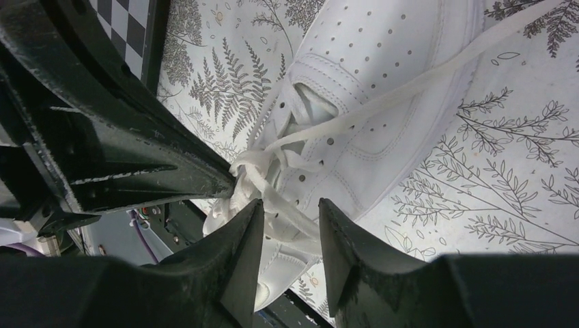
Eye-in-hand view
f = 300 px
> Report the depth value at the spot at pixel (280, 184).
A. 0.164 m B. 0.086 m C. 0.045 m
A
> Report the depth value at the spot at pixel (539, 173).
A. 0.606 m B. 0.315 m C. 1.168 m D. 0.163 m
D
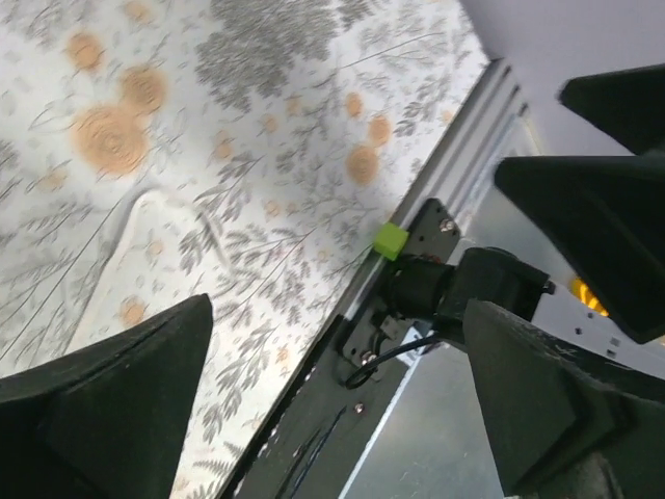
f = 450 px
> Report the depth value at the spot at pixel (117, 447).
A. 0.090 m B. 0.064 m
A
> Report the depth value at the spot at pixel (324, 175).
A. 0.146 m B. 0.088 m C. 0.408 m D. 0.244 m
C
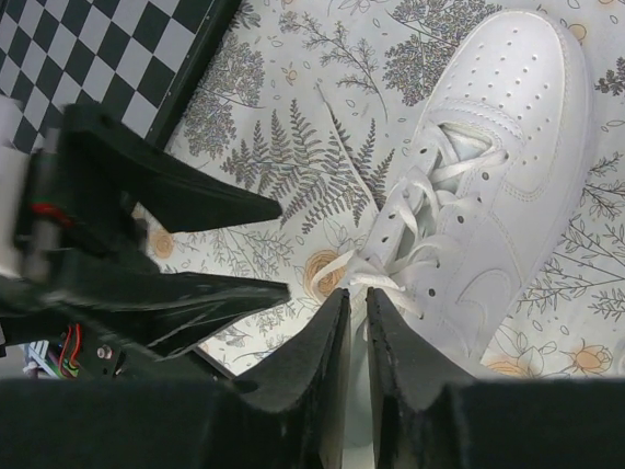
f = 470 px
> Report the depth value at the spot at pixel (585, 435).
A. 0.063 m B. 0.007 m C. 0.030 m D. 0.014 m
C
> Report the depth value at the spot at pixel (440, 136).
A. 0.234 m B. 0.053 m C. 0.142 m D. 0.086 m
A
